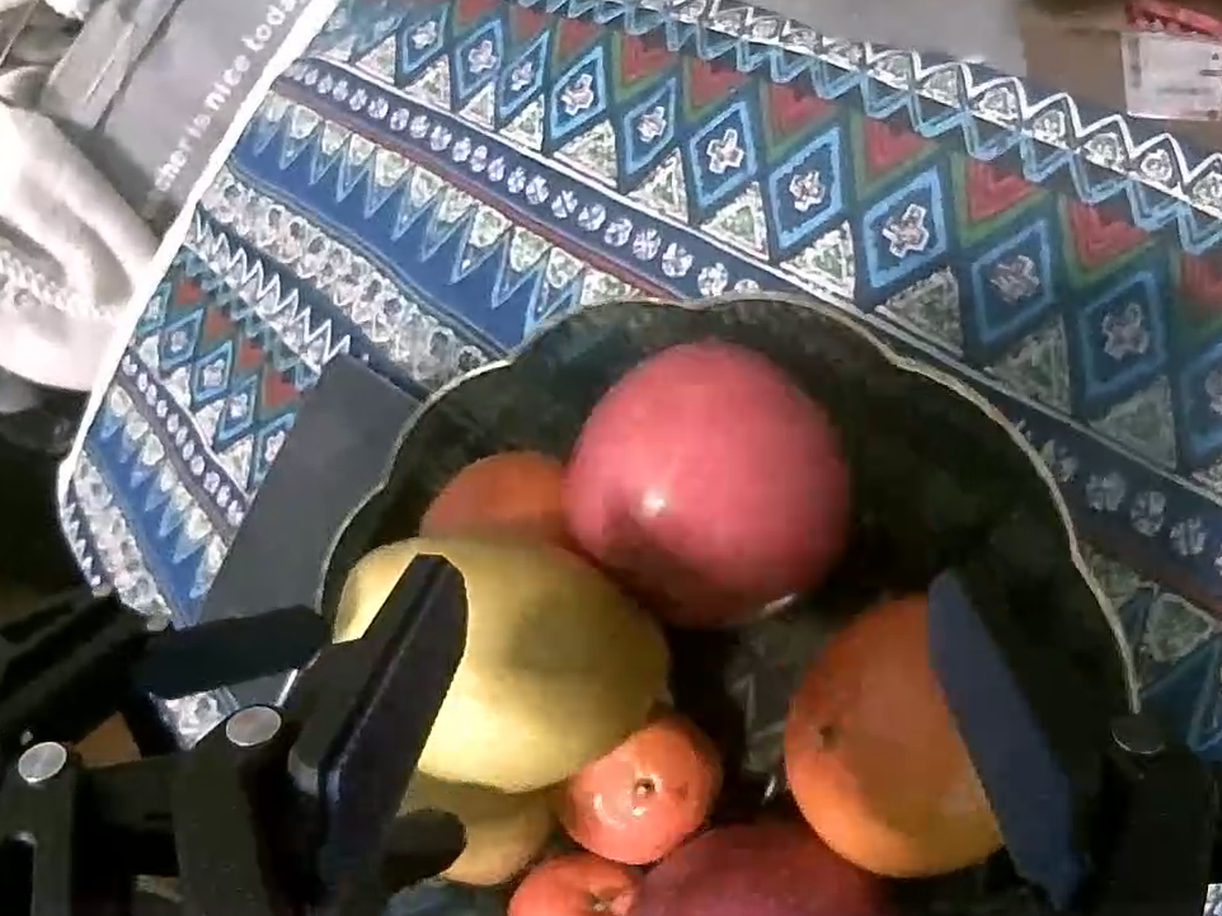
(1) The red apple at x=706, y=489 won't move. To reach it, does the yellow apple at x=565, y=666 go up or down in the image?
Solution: up
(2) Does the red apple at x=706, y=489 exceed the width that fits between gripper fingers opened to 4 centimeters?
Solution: yes
